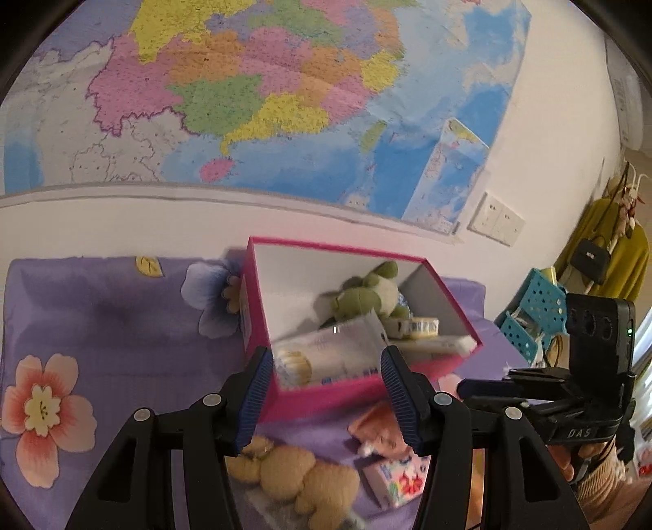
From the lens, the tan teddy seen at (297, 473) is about 16.1 cm away.
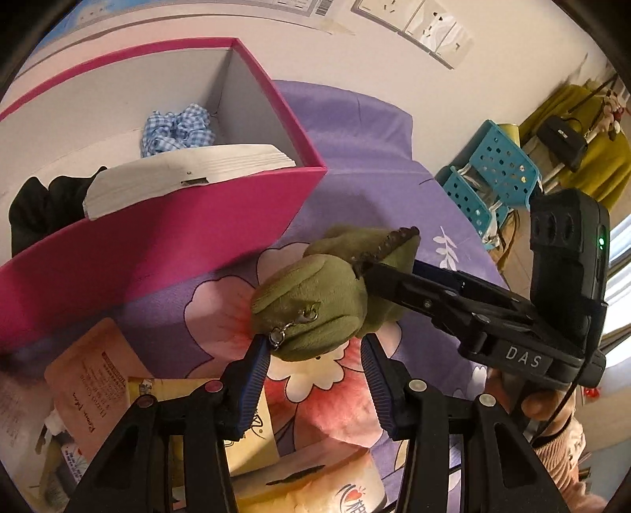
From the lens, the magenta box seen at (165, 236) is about 8.7 cm away.
